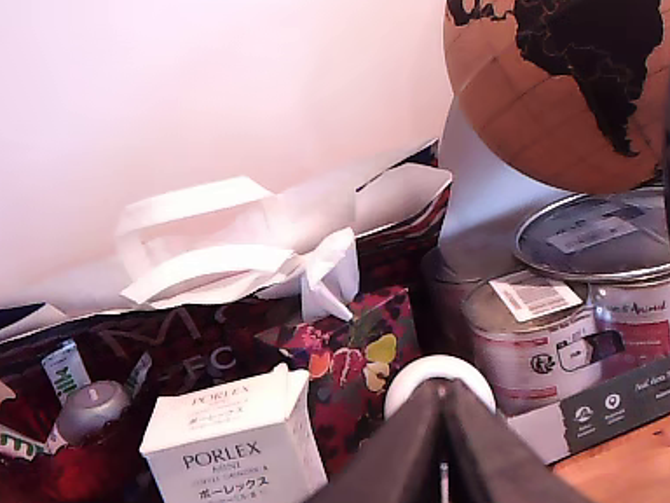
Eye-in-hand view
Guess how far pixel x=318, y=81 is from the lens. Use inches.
27.3 inches
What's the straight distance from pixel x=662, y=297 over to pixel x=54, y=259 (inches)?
20.3 inches
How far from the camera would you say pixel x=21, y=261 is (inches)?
28.7 inches
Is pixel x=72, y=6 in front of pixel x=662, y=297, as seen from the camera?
nope
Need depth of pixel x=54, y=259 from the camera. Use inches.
28.8 inches
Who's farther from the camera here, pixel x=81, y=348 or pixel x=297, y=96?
pixel x=297, y=96
